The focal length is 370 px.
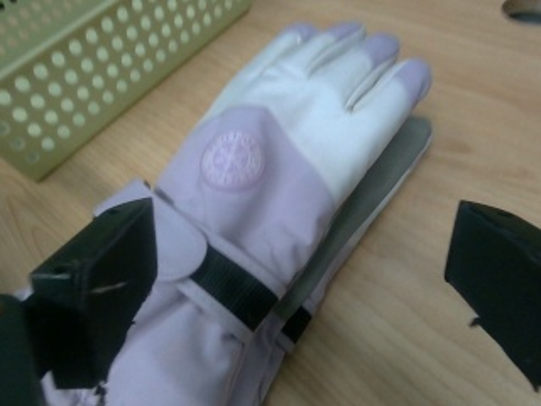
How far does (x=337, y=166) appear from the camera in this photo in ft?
0.544

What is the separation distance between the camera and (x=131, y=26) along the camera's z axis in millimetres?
284

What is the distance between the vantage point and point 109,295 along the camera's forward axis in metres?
0.071

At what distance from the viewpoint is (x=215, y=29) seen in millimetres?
352

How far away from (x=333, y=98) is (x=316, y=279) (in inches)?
3.52

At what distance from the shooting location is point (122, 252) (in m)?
0.076

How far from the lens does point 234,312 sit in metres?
0.135

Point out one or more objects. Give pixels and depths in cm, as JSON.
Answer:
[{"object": "basket", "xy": [60, 76], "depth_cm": 26.0}, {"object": "round badge", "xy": [232, 158], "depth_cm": 16.2}, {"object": "glove", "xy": [279, 170], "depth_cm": 16.6}, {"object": "black strap", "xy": [234, 293], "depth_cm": 13.7}]

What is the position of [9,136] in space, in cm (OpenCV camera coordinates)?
(-18.3, -4.7, 25.2)

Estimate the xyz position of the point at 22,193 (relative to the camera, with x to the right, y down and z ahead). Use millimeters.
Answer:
(-195, -7, 284)

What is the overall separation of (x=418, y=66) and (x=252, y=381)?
0.176 m

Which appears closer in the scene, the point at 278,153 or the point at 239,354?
the point at 239,354

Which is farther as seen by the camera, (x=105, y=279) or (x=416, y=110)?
(x=416, y=110)

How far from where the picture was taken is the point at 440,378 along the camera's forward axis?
17.0cm

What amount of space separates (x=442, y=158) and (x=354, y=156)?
98 mm

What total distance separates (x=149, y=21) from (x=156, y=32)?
1.1 centimetres

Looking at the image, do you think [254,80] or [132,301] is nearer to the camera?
[132,301]

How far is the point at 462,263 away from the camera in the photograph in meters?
0.088
